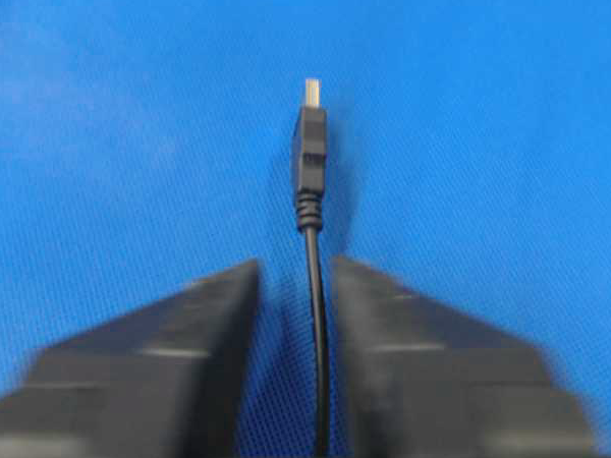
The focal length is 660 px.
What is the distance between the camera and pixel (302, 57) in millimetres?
217 millimetres
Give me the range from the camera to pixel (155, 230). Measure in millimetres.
183 millimetres
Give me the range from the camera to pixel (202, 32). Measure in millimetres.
221 millimetres
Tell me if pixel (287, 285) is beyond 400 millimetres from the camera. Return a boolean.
False
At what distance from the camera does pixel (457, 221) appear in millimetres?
187 millimetres
